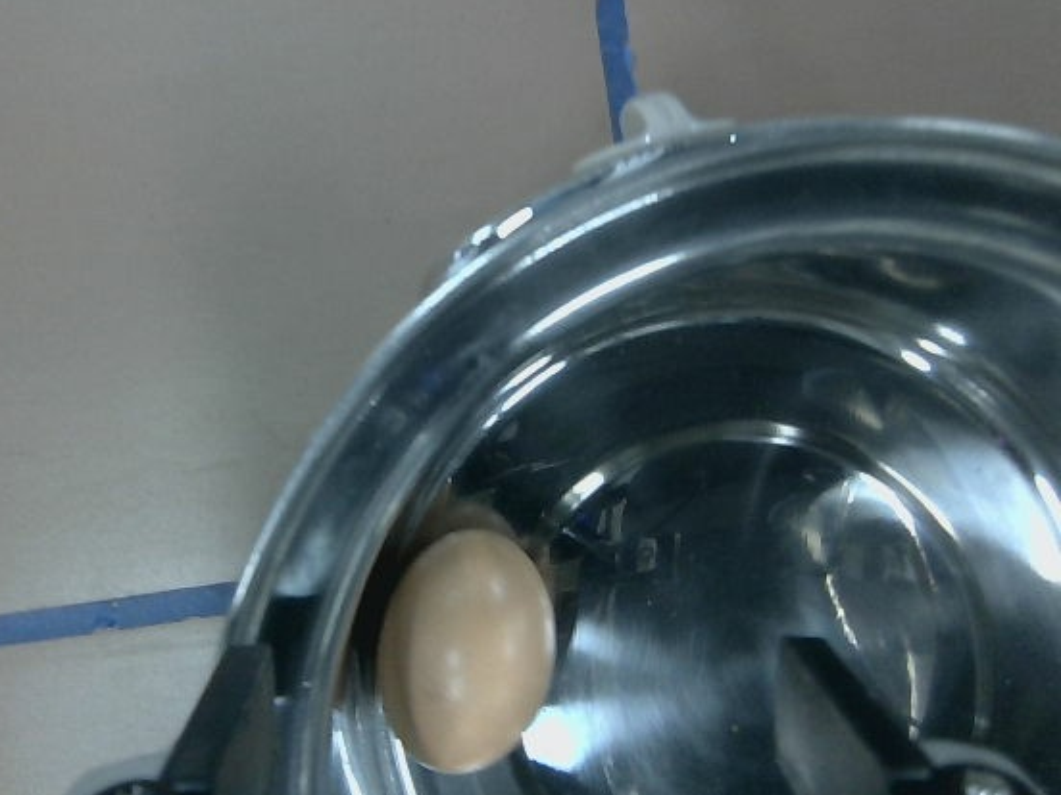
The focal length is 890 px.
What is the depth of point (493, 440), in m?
0.230
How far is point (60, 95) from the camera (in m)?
0.295
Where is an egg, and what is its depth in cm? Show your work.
Location: (469, 636)
Edges: (466, 530), (466, 770)
Apparent size = 770 - 530 = 240 px
Real size ≈ 5.5 cm
Distance from the camera = focal length * real size / apparent size = 890 * 5.5 / 240 = 20.4 cm
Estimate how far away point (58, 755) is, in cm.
28.4
